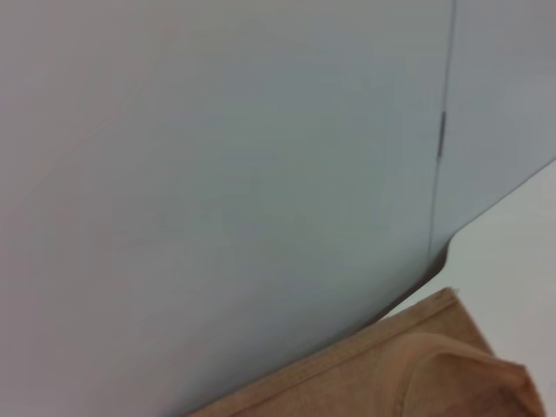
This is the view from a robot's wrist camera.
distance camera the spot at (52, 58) about 25.6 cm
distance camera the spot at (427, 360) about 39.4 cm
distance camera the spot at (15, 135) about 26.6 cm
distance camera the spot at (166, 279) about 36.8 cm
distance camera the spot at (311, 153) about 38.8 cm
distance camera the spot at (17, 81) about 25.3 cm
